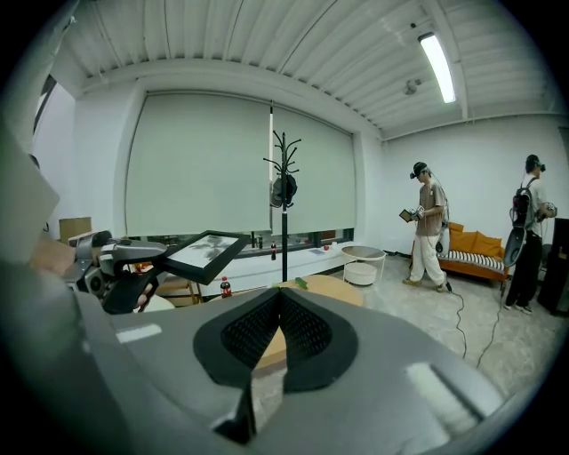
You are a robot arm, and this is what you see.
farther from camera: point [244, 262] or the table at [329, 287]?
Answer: Point [244, 262].
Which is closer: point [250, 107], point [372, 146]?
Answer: Point [250, 107].
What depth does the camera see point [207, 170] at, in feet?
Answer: 4.4ft.
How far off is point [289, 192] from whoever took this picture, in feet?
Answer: 4.0ft.
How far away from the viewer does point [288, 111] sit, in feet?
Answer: 5.6ft.
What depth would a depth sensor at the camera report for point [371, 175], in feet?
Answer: 7.4ft.
